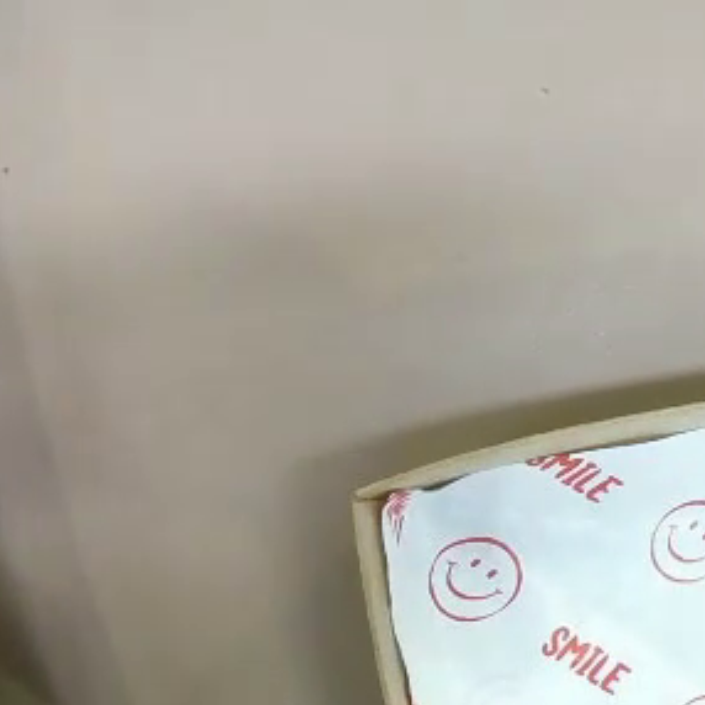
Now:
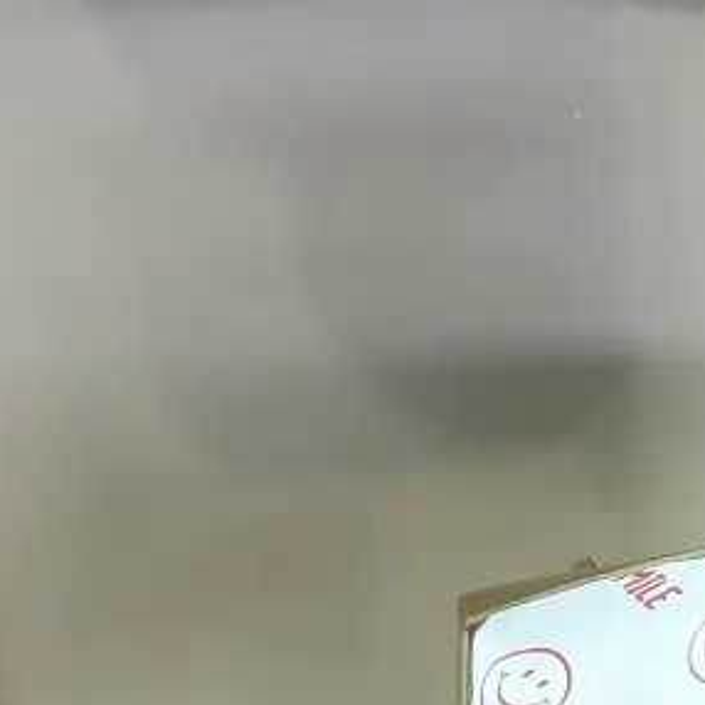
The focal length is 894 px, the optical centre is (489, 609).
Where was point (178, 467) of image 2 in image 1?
out of view
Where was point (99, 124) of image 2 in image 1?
out of view
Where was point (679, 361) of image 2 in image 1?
out of view
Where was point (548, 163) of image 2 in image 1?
out of view
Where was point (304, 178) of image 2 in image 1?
out of view
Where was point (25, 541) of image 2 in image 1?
out of view
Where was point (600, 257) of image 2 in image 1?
out of view
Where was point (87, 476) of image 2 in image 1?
out of view
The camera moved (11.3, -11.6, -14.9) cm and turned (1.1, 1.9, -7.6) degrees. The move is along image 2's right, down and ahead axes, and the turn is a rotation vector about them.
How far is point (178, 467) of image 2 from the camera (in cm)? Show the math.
Same point in image 1: out of view, so can't triangulate
Estimated depth: about 28.0 cm
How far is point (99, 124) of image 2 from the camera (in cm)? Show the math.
Same point in image 1: out of view, so can't triangulate
Estimated depth: about 24.0 cm
